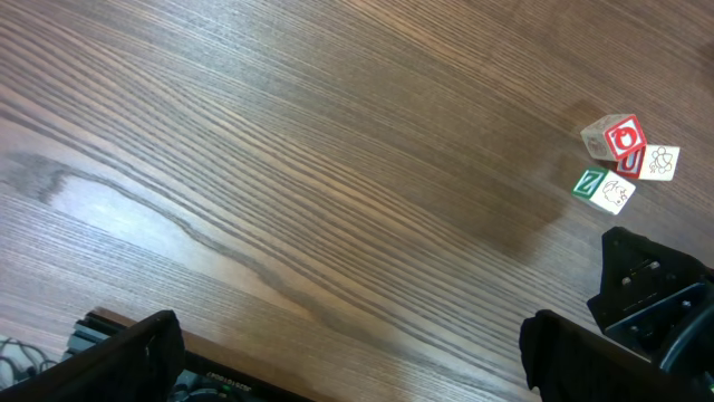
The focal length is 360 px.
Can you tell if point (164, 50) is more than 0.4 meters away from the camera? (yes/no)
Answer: No
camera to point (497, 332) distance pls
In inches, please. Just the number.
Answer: 14.4
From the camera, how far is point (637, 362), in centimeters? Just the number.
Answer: 6.6
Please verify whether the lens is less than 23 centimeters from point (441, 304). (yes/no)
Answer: No
